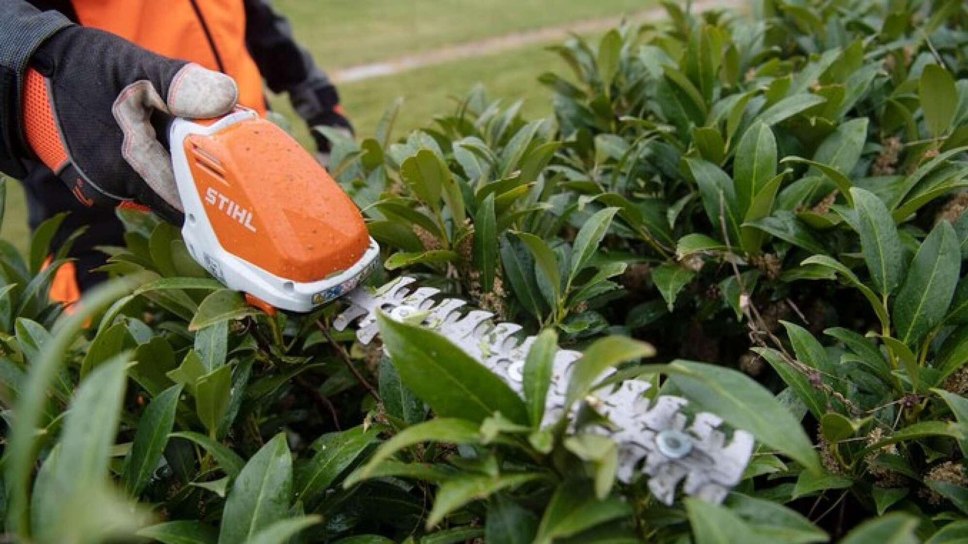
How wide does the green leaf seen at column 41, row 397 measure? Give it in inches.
1.4 inches

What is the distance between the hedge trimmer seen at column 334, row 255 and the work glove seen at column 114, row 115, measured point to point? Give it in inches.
6.7 inches

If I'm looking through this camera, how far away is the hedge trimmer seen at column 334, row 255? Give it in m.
0.712 meters

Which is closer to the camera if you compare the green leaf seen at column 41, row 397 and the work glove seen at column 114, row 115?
The green leaf

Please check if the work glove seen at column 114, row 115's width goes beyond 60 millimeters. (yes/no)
Yes

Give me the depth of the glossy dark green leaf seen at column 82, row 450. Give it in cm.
51.7 centimeters

